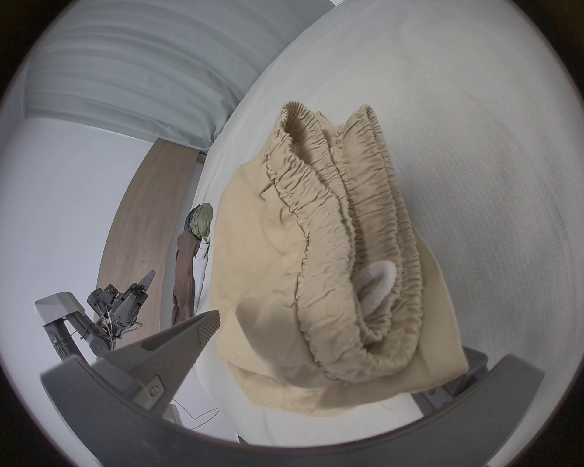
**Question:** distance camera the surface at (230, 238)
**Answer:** 18.2 cm

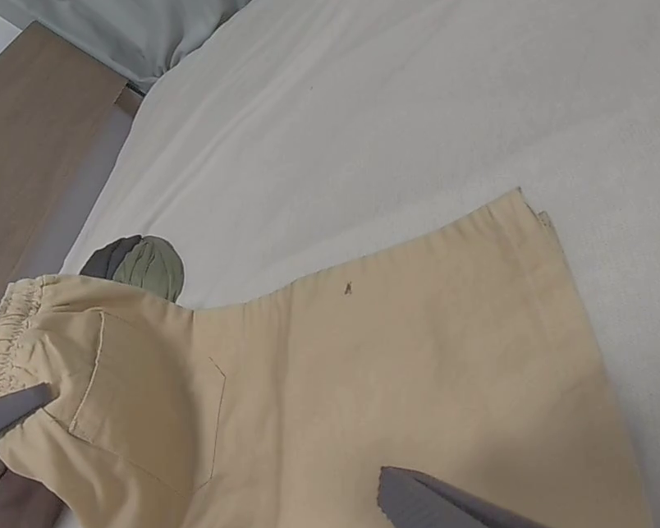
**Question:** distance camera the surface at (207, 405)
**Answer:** 33.5 cm

